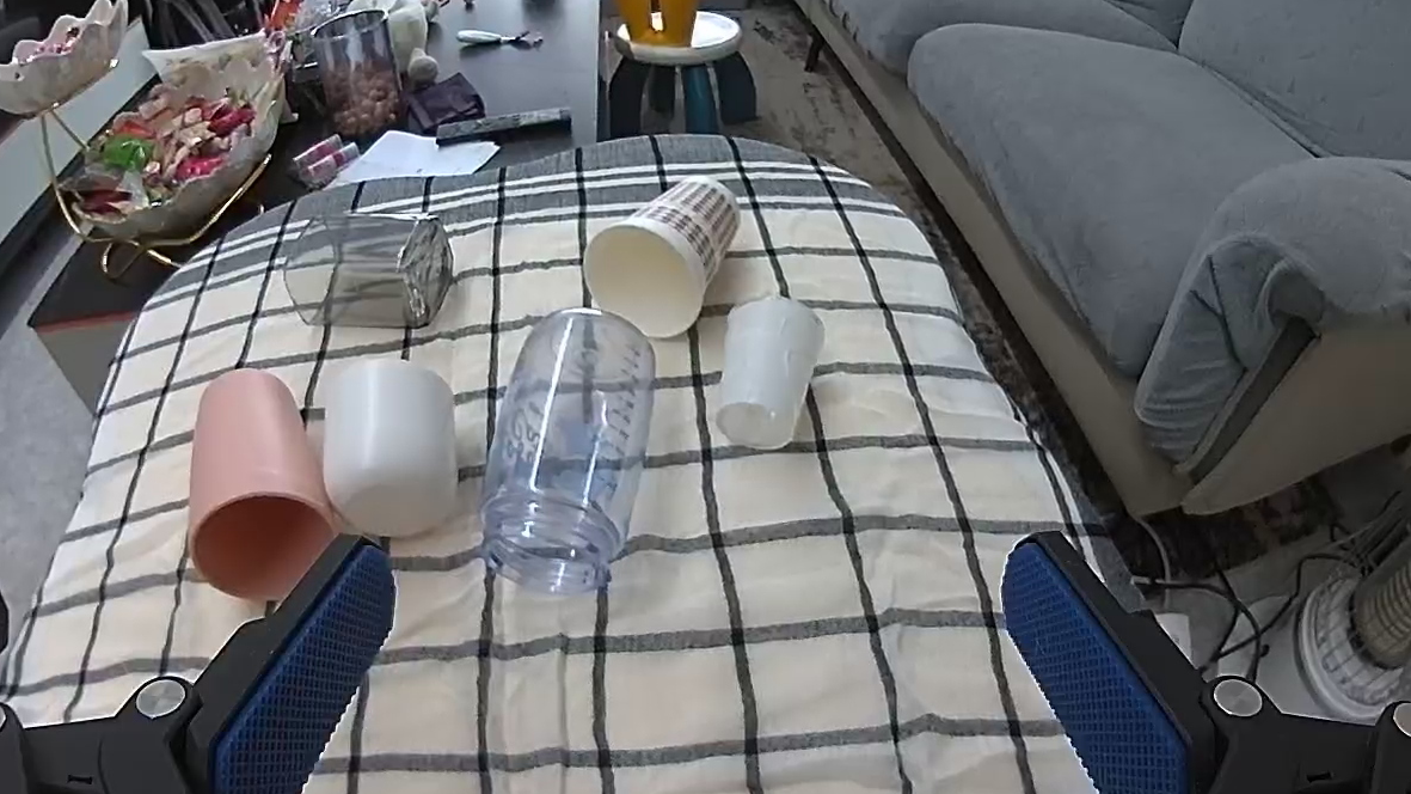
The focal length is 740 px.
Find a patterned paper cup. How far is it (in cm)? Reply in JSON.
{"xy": [662, 256], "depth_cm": 39.9}
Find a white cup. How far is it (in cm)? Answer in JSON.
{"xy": [392, 447], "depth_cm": 31.1}
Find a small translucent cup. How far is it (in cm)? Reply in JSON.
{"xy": [770, 370], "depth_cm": 35.7}
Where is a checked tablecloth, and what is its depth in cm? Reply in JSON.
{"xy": [688, 763], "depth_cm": 25.7}
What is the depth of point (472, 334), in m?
0.438
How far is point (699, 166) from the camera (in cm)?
56.7
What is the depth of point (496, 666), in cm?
28.7
